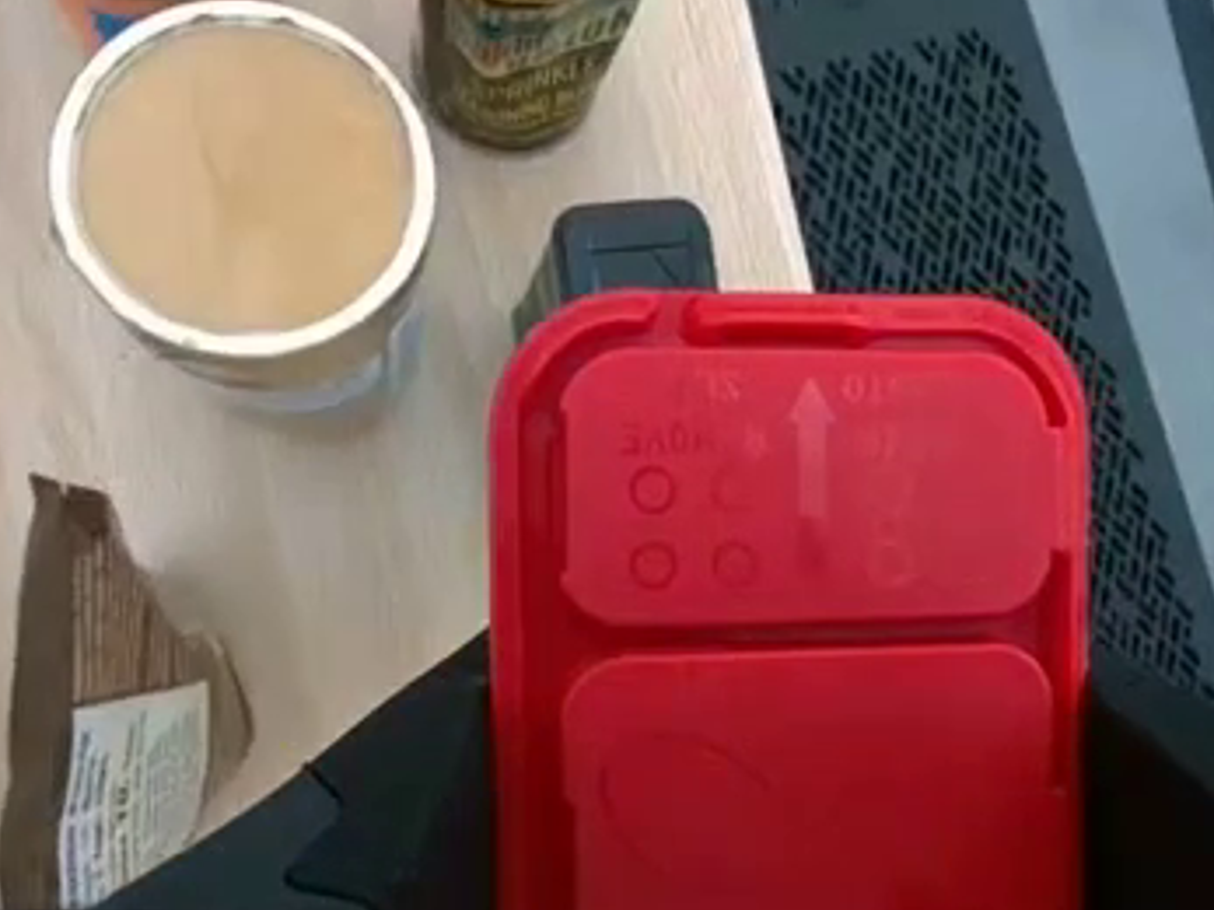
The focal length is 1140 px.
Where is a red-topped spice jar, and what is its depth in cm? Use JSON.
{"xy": [799, 687], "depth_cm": 8.4}
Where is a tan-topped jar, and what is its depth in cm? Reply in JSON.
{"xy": [239, 180], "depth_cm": 17.8}
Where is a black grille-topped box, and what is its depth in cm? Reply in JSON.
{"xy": [1023, 232], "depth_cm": 70.4}
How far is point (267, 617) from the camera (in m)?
0.277
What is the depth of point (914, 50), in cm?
69.6
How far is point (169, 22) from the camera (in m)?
0.177
